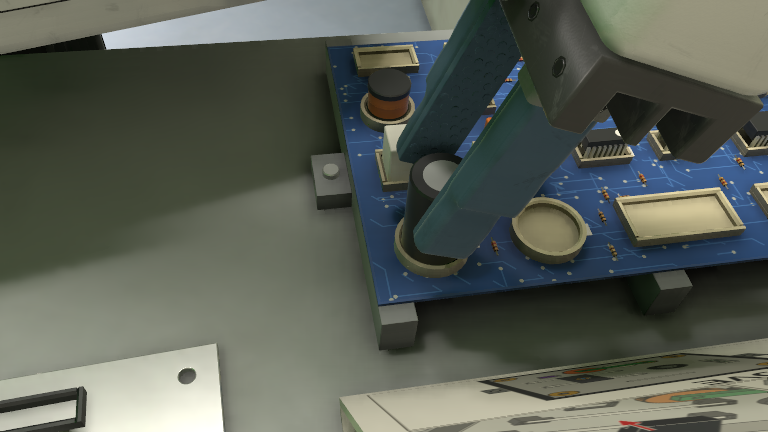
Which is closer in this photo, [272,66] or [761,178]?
[761,178]

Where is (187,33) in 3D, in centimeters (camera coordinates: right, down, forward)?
(-52.1, -48.4, 177.4)

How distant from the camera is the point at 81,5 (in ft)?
0.75

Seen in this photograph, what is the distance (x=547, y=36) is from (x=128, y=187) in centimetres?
22.4

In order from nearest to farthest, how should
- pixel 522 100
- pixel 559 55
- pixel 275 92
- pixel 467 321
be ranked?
1. pixel 559 55
2. pixel 522 100
3. pixel 467 321
4. pixel 275 92

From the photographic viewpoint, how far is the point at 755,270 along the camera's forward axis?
11.82 inches

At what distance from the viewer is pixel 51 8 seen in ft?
0.73

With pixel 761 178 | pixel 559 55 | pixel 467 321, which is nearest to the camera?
pixel 559 55

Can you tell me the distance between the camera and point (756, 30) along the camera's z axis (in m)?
0.13

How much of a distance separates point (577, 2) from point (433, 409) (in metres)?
0.11

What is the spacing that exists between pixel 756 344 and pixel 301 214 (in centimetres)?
19.2

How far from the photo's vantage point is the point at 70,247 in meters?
0.29

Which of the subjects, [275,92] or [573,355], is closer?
[573,355]

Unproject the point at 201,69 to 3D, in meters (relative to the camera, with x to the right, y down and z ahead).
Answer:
(-0.100, -0.080, 0.367)

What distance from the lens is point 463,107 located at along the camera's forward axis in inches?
9.33

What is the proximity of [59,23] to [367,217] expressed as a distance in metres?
0.13

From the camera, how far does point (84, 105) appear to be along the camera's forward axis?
34.4cm

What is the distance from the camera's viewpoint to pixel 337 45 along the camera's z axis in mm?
355

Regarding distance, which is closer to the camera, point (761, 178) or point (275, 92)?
point (761, 178)

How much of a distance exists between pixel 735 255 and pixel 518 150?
0.476ft

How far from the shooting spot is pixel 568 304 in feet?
0.93

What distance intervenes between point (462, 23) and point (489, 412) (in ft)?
0.41

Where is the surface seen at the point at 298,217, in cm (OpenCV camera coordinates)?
(-3.9, 0.1, 30.5)
